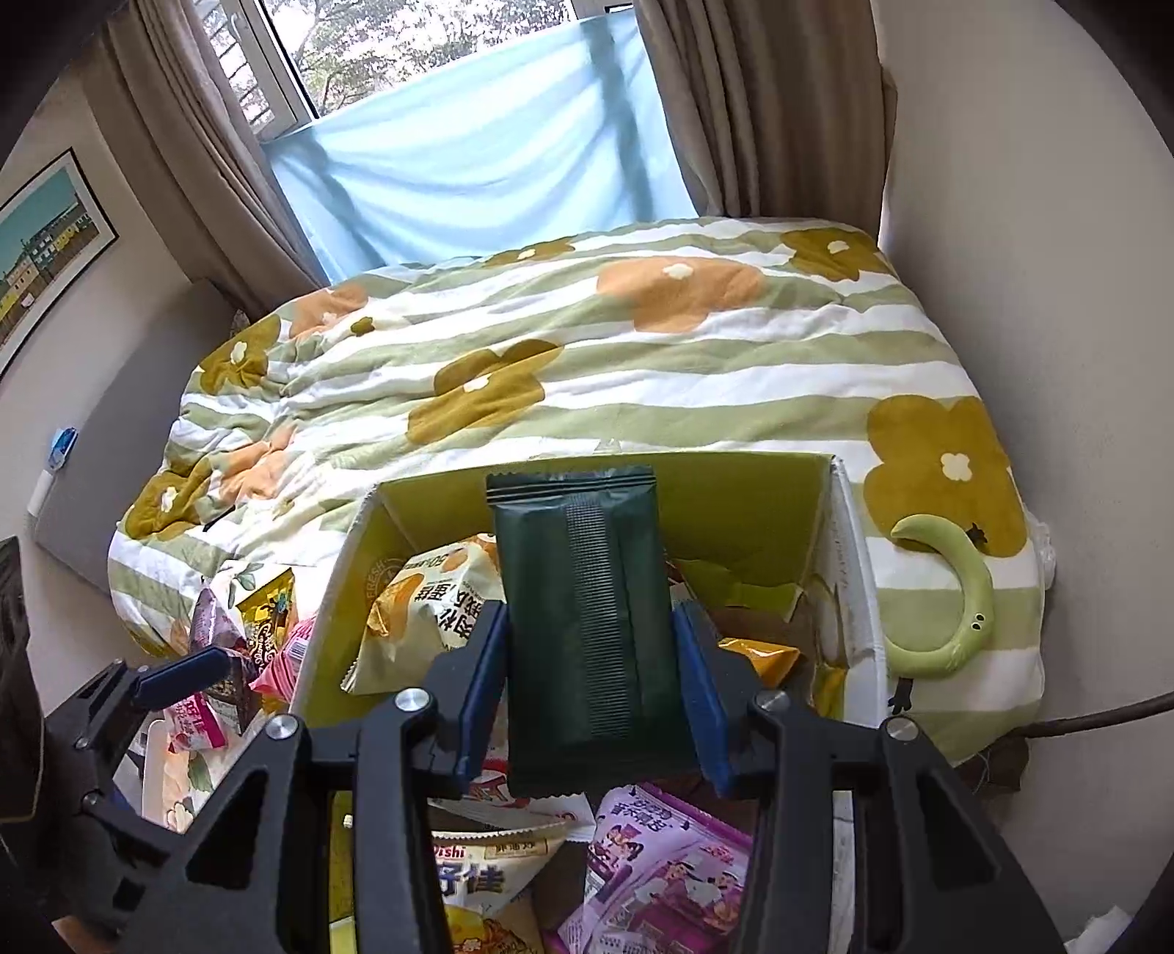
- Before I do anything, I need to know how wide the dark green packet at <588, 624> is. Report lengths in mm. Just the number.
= 40
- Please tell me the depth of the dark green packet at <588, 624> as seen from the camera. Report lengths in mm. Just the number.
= 108
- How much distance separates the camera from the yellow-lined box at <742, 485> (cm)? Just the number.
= 19.7
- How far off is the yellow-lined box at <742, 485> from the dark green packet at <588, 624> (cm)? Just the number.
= 11.9
